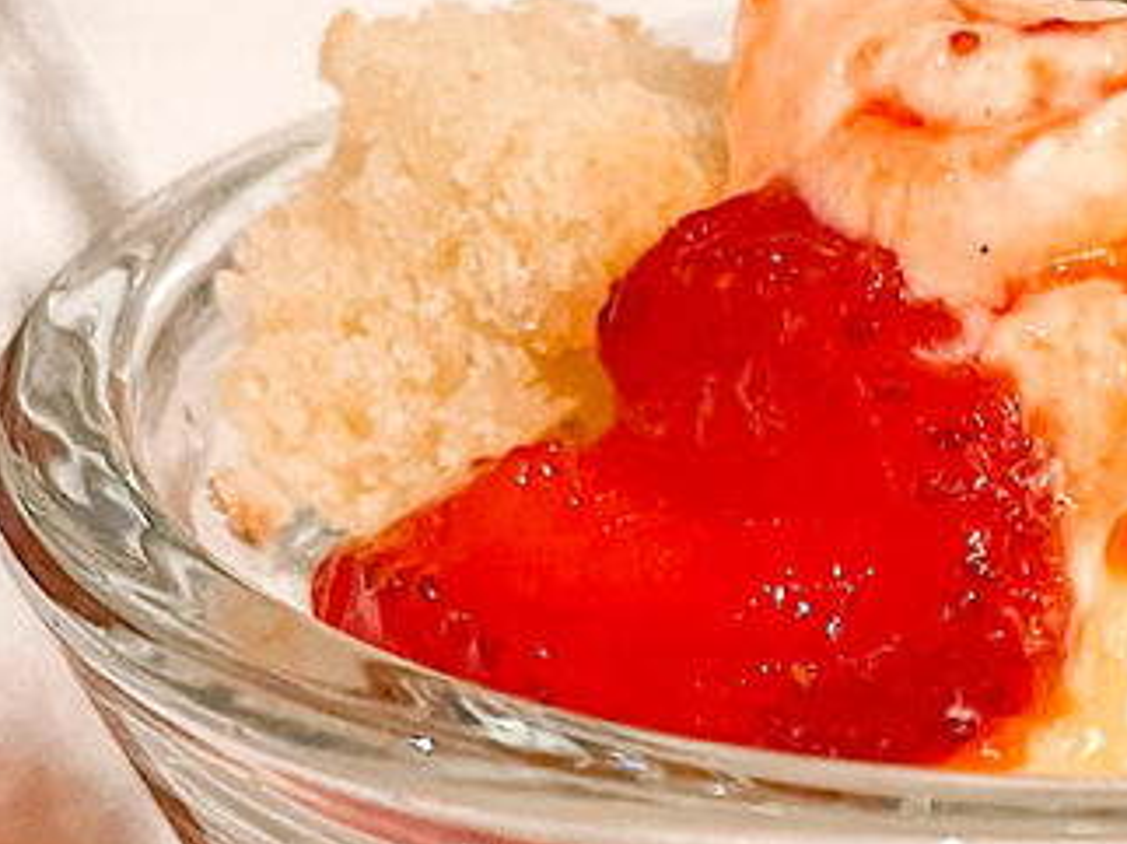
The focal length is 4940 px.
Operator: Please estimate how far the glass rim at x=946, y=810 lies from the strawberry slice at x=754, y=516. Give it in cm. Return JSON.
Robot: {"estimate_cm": 2.2}
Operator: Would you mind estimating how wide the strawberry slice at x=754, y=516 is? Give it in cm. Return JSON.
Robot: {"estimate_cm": 3.1}
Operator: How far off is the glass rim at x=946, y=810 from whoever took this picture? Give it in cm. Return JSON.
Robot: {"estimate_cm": 19.4}
